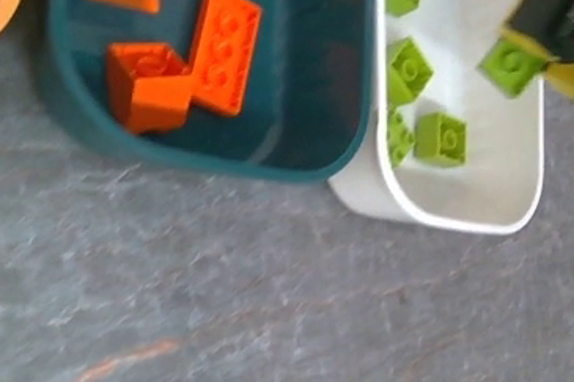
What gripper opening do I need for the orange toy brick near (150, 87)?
About 4.0 centimetres.
